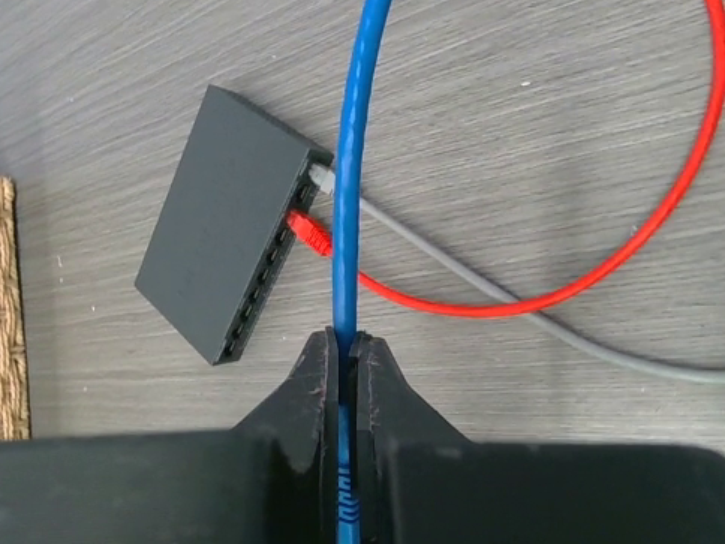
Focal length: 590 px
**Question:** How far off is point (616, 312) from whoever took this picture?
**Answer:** 10.7 in.

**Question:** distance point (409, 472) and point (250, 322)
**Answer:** 14.3 in.

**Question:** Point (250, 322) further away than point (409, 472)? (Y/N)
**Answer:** Y.

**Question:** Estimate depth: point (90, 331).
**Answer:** 19.9 in.

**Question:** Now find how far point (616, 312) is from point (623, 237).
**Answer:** 1.4 in.

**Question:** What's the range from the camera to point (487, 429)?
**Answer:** 12.1 in.

